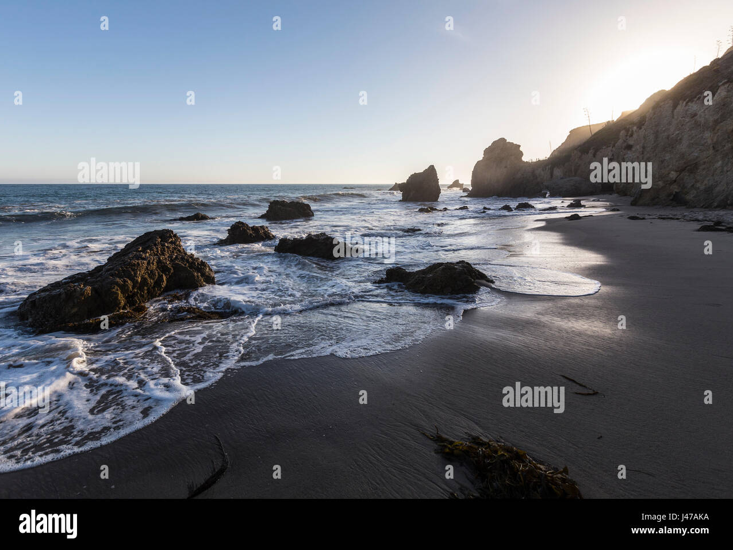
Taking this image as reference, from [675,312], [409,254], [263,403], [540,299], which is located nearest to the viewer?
[263,403]

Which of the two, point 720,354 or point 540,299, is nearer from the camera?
point 720,354

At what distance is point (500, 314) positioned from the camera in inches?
214

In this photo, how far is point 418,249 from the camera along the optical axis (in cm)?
1300

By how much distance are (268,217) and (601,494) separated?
24.7 metres

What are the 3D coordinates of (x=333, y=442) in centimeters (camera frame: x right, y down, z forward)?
(-27, 132, 265)

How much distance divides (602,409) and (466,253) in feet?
29.4

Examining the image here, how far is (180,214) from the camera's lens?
29827mm

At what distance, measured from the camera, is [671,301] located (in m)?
5.43

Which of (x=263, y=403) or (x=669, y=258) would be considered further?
(x=669, y=258)

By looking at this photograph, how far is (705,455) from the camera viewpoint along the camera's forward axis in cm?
231

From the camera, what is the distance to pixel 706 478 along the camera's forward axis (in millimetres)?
2128

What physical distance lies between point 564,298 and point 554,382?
127 inches

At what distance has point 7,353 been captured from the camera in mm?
4324

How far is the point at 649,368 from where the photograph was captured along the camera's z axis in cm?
353

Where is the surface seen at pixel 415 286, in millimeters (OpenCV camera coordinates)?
(1003, 231, 6942)

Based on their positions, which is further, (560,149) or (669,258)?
(560,149)

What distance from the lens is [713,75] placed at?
2379 cm

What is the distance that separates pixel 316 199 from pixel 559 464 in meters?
52.5

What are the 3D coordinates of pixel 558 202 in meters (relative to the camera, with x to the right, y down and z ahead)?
(20.49, -7.78, 36.08)

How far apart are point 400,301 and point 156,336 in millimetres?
4036

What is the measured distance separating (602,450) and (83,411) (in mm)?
4489

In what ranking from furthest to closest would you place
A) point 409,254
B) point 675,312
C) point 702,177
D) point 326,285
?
point 702,177, point 409,254, point 326,285, point 675,312
